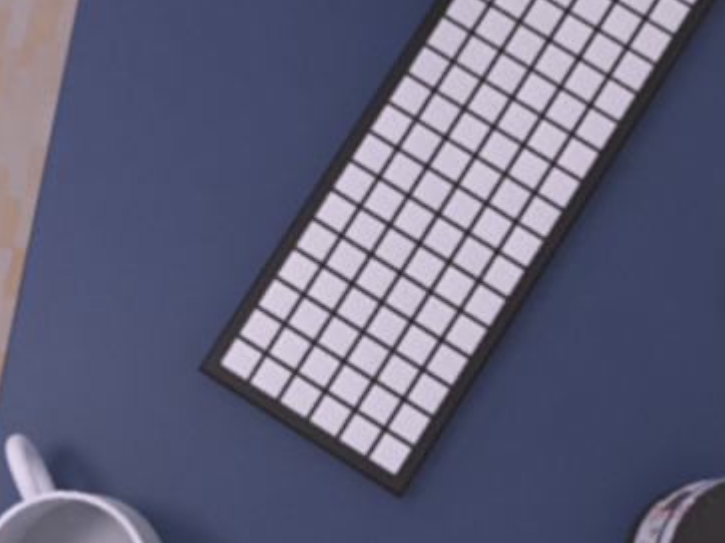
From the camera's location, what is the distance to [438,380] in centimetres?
107.7

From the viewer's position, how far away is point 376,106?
1097mm

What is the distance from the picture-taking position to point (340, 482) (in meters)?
1.084

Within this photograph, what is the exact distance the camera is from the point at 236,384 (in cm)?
107.7

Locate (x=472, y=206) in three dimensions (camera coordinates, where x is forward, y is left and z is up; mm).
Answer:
(1087, -59, 35)

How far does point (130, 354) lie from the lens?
3.586ft

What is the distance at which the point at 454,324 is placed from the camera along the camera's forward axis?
3.547 ft

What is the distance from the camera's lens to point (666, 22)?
3.608 feet

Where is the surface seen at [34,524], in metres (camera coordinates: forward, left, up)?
(1.077, 0.178, -0.137)

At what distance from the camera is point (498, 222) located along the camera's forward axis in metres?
1.085

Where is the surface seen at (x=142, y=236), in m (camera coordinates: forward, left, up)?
(1.101, 0.122, 0.019)

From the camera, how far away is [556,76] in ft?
3.595
